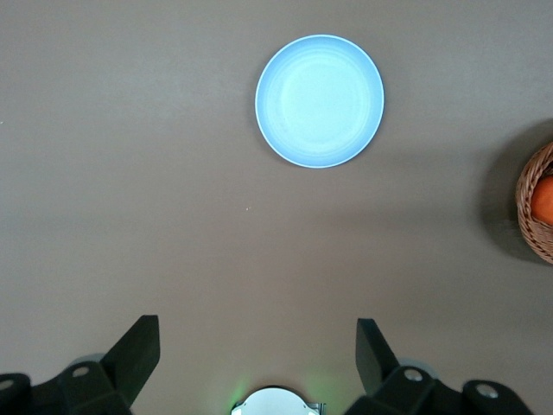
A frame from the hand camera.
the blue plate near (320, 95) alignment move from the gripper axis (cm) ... 7.5 to the right / 21.3 up
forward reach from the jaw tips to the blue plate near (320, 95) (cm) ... 38.9
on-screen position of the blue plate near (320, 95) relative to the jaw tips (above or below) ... above
